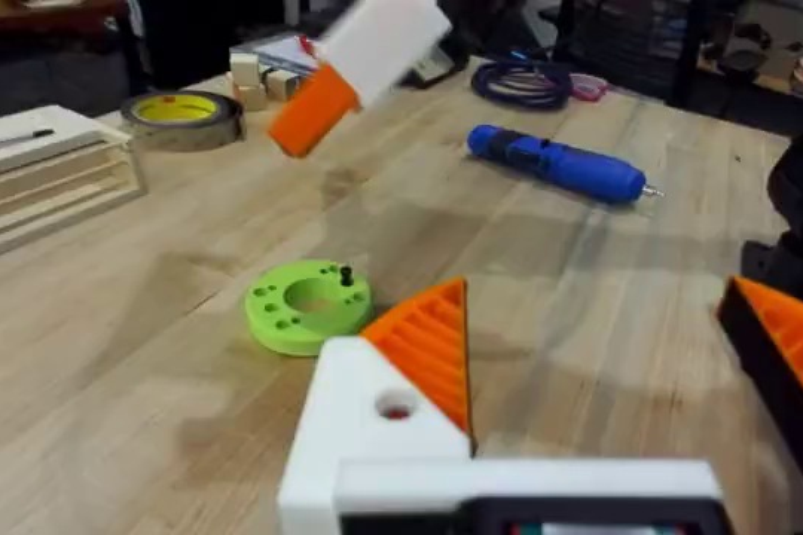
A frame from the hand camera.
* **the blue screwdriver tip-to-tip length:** 22.7 cm
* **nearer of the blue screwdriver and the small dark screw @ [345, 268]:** the small dark screw
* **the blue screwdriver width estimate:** 4.3 cm
